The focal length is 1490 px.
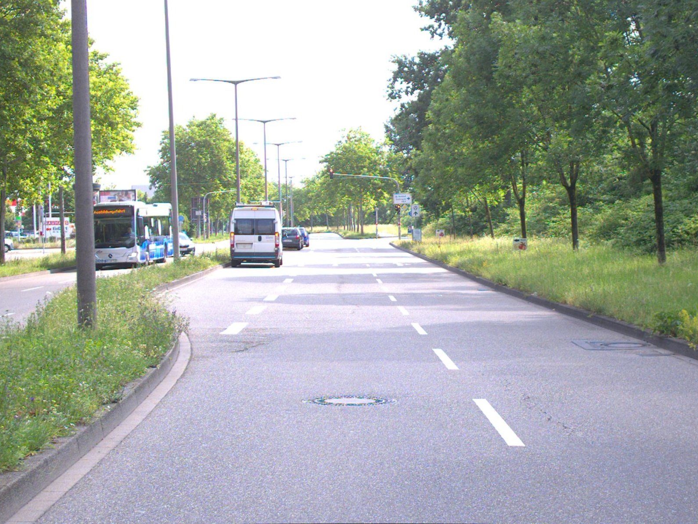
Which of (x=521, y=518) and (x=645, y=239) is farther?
(x=645, y=239)

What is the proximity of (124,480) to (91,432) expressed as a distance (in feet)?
3.64

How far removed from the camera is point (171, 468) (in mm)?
9887

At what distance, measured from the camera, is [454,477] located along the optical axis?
378 inches

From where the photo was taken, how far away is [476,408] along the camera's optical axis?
13.2 m

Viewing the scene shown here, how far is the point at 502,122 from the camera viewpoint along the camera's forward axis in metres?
54.8

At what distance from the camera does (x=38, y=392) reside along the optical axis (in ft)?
35.2

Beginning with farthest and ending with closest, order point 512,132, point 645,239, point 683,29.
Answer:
point 512,132 > point 645,239 > point 683,29

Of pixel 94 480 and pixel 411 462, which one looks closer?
pixel 94 480

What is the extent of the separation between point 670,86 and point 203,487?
20242 millimetres

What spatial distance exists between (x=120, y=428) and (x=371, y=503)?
3282 millimetres

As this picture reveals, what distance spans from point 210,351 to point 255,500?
1081 centimetres

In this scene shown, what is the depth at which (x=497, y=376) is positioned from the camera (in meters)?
16.1

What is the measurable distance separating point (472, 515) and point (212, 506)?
149cm

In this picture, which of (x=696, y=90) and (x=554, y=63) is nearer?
(x=696, y=90)

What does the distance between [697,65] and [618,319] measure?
14.5ft

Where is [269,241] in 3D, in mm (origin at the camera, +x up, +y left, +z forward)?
(838, 3308, 62068)

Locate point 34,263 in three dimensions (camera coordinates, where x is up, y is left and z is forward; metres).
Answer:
(-0.09, 12.93, 61.63)

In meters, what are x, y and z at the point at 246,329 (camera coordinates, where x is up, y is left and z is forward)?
(-1.06, 1.62, 23.74)

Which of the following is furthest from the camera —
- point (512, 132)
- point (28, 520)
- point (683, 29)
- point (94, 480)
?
point (512, 132)

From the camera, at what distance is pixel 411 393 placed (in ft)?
46.9

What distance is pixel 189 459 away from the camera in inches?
406

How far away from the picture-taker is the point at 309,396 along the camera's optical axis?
46.3ft
